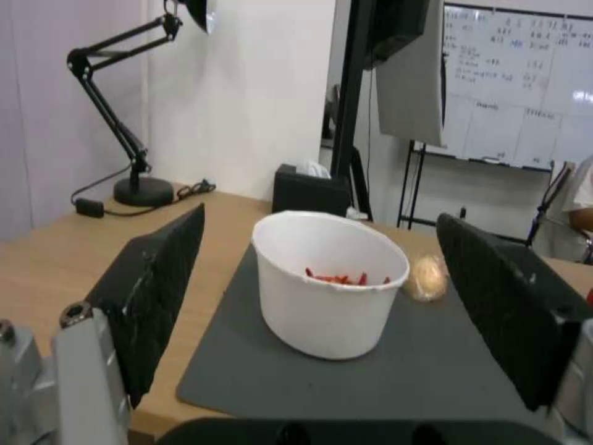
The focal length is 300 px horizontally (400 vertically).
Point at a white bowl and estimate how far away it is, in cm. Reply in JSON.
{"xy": [328, 320], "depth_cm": 35.7}
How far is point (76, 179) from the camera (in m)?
0.950
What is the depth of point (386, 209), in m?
3.202
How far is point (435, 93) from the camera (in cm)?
169.2
